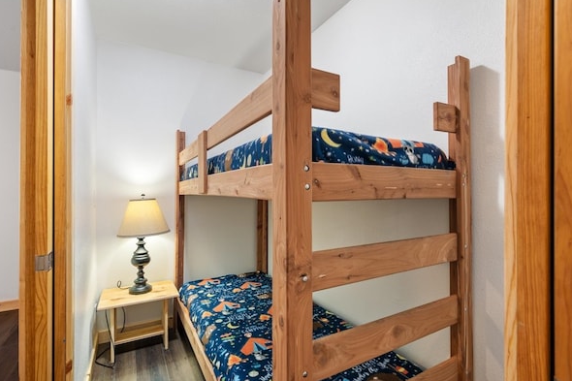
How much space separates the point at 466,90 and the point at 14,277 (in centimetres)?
400

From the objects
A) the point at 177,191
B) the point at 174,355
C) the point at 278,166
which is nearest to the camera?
the point at 278,166

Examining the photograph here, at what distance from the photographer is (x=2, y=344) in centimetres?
208

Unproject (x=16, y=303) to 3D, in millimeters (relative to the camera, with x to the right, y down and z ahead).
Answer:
(-2699, 1135, 2758)

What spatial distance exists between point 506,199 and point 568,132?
4.2 inches

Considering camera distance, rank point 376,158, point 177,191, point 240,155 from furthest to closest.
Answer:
point 177,191, point 240,155, point 376,158

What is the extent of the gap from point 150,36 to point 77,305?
206cm

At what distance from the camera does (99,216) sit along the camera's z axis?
7.45 ft

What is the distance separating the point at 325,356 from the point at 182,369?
155 cm

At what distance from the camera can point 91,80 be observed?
1931mm

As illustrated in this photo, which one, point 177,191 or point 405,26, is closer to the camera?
point 405,26

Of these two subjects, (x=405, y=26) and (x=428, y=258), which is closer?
(x=428, y=258)

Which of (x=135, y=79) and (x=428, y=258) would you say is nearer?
(x=428, y=258)

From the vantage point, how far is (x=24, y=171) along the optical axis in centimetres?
89

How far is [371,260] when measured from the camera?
923 millimetres

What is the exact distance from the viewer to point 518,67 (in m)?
0.36

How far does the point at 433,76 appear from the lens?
1.36 meters

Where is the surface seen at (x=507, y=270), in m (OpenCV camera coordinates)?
(0.31, 0.11, 0.39)

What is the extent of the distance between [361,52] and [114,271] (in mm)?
2556

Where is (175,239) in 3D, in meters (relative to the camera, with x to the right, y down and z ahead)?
(-1.00, 0.45, 2.51)

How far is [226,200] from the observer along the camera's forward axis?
276 cm

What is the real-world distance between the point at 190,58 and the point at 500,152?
259cm

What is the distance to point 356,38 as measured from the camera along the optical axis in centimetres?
181
